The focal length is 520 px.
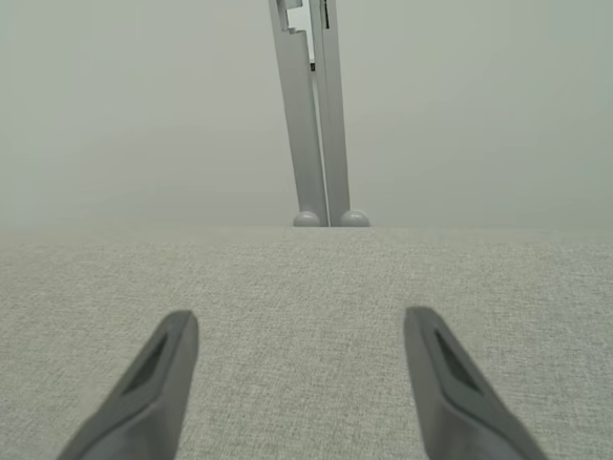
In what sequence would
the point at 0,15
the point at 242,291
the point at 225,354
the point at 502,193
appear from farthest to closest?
the point at 0,15
the point at 502,193
the point at 242,291
the point at 225,354

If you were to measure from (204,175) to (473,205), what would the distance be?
37.1 cm

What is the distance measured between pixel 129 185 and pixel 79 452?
771mm

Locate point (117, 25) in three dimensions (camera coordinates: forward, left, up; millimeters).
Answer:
(684, 246, 263)

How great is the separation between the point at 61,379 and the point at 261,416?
113 mm

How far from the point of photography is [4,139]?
32.32 inches

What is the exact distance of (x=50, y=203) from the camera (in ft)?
2.808

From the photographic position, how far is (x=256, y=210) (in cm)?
75.7

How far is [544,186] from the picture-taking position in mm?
634

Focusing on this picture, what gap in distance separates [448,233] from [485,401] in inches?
11.98

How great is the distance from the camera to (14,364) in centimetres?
27.1

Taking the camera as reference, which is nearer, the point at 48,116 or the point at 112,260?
the point at 112,260

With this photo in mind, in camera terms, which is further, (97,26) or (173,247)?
(97,26)

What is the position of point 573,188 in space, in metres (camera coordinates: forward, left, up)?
(0.626, -0.312, 0.047)

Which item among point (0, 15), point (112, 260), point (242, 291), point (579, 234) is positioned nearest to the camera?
point (242, 291)

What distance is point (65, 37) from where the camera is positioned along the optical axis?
71.1 cm

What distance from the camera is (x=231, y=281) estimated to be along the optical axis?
32.6cm

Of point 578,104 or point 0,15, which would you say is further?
point 0,15

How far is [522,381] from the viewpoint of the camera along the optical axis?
0.221 metres

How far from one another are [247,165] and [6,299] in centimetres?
42.7

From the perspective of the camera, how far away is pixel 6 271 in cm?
38.4

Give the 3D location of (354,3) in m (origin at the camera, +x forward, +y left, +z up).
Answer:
(0.602, -0.052, 0.248)

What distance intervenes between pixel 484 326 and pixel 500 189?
428mm
